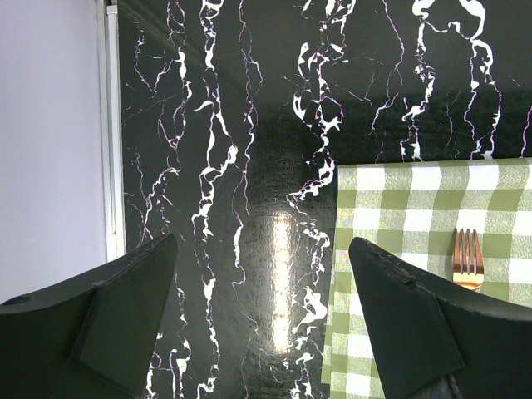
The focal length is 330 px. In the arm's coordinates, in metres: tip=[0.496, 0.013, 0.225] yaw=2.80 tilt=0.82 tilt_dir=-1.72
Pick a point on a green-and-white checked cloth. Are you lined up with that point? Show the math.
Green-and-white checked cloth: pixel (405, 207)
Spot straight below the gripper: (303, 207)
Offset right in the picture ≈ 0.102 m
Offset up in the picture ≈ 0.005 m
Picture right, in the arm's axes = (cos(yaw), sin(yaw)) = (cos(2.80), sin(2.80)) = (-0.942, 0.335)
Picture up, in the arm's axes = (-sin(yaw), cos(yaw)) = (-0.335, -0.942)
Move = offset right × picture right + offset up × picture up = 0.102 × (-0.942, 0.335) + 0.005 × (-0.335, -0.942) = (-0.098, 0.029) m
Goal = tip + move = (0.496, 0.013) + (-0.098, 0.029) = (0.398, 0.042) m
Distance to move = √((-0.098)² + 0.029²) = 0.102 m
Lined up (within 0.02 m)? 0.102 ≥ 0.02, so no
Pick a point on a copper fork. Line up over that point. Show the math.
Copper fork: pixel (468, 265)
Spot straight below the gripper: (303, 207)
Offset right in the picture ≈ 0.163 m
Offset up in the picture ≈ -0.050 m
Picture right, in the arm's axes = (cos(yaw), sin(yaw)) = (cos(2.80), sin(2.80)) = (-0.942, 0.335)
Picture up, in the arm's axes = (-sin(yaw), cos(yaw)) = (-0.335, -0.942)
Move = offset right × picture right + offset up × picture up = 0.163 × (-0.942, 0.335) + (-0.050) × (-0.335, -0.942) = (-0.137, 0.102) m
Goal = tip + move = (0.496, 0.013) + (-0.137, 0.102) = (0.359, 0.115) m
Distance to move = √((-0.137)² + 0.102²) = 0.171 m
Lined up before the move (within 0.02 m)? 0.171 ≥ 0.02, so no
